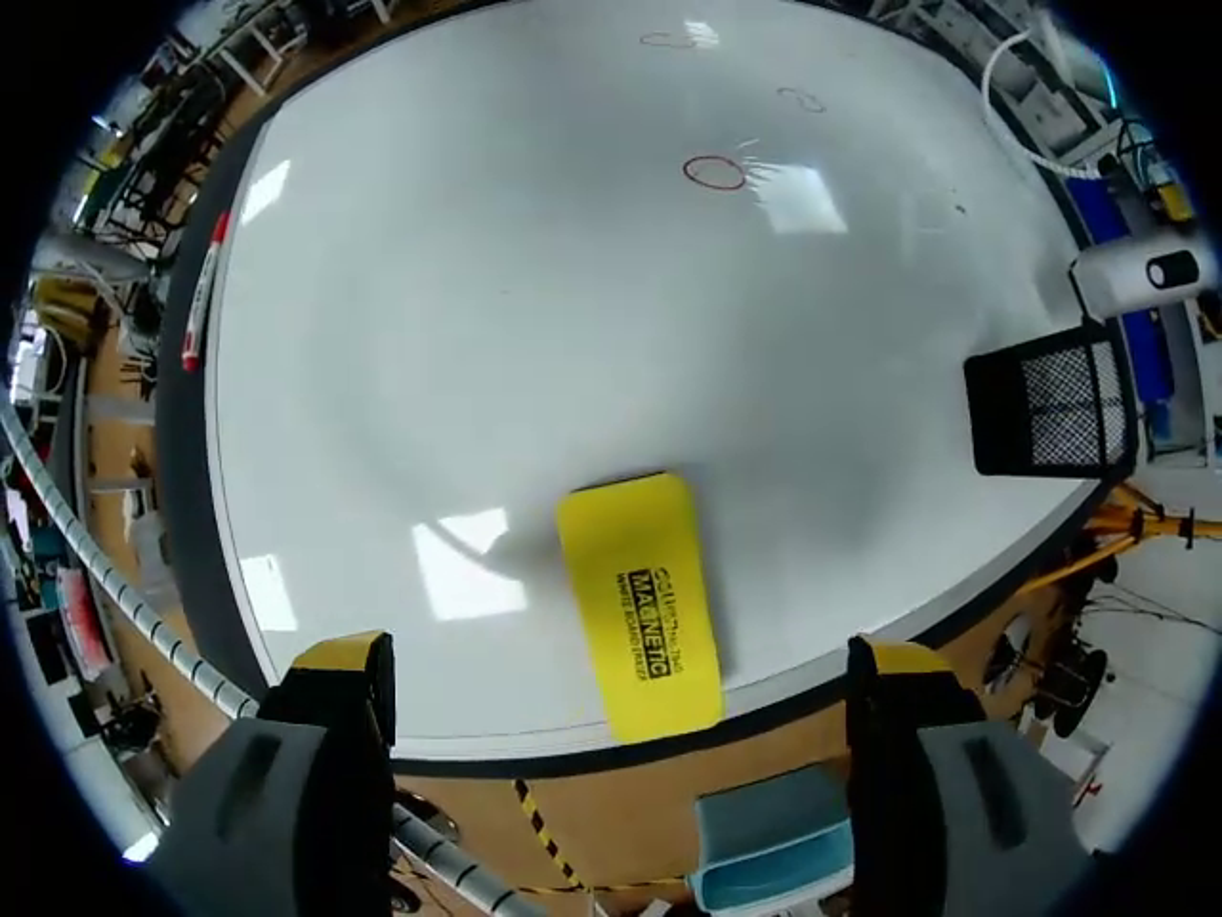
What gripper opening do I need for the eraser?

around 4.7 cm

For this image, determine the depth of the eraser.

around 14.1 cm

